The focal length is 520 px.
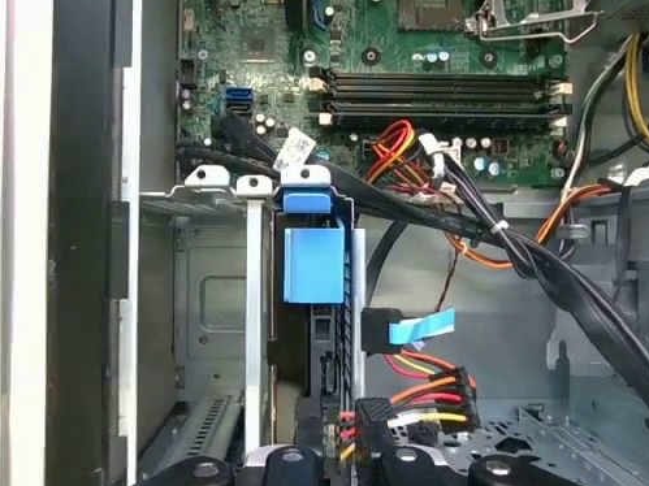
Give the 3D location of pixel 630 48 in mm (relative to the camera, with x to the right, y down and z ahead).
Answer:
(188, -120, 317)

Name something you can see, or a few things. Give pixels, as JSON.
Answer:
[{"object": "red-yellow-black wire", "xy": [420, 394]}, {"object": "blue-tabbed flat wire", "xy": [407, 330]}]

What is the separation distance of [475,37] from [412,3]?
45mm

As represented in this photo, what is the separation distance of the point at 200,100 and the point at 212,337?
15.0 centimetres

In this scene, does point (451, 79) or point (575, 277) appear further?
point (451, 79)

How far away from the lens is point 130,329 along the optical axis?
168 mm

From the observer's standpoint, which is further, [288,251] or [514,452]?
[514,452]

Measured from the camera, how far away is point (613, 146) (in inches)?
13.40

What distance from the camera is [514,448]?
29.1cm

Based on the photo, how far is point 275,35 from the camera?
320 millimetres

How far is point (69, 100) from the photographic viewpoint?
159 millimetres

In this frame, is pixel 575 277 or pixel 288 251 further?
pixel 575 277

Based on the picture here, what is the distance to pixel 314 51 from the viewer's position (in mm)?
321

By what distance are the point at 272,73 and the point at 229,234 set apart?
0.347ft

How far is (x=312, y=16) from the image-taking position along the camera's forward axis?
30.9cm

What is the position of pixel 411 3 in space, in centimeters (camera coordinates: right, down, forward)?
(5.5, -15.3, 32.3)

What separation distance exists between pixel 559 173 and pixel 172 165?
0.788 ft

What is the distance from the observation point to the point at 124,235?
166mm
